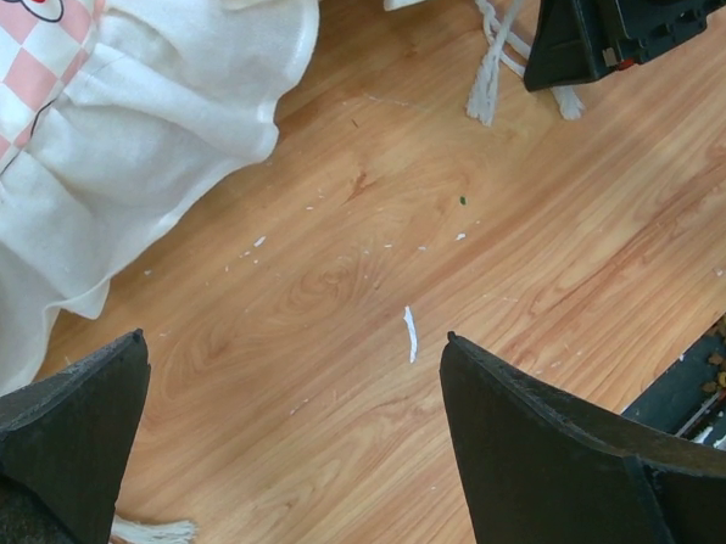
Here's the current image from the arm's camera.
Operator: If the camera had to dodge the white ruffle located at [155, 125], which way should it dodge, left or right?
Robot: Right
Operator: The white ruffle located at [155, 125] would end up on which side, left or right, if the picture were turned through 180°?
Robot: Right
